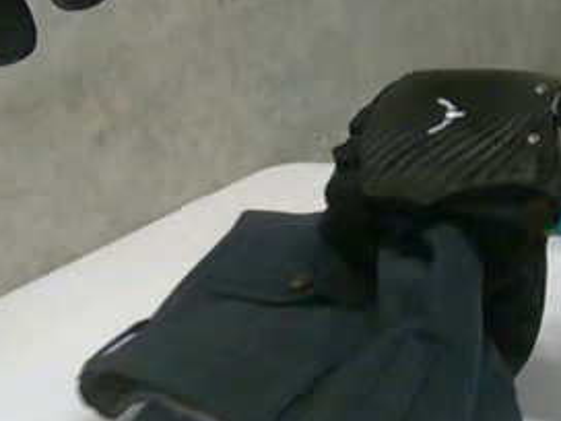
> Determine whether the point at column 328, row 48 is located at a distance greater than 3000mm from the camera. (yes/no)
No
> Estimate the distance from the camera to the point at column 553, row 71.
The z-distance from the camera to the point at column 553, row 71 is 1636mm.
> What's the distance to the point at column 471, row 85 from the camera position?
The camera depth at the point at column 471, row 85 is 379mm.
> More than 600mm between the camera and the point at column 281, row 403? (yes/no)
No
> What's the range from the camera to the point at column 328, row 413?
The point at column 328, row 413 is at a depth of 314mm.
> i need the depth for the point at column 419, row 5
The range from the camera to the point at column 419, row 5 is 1249mm.
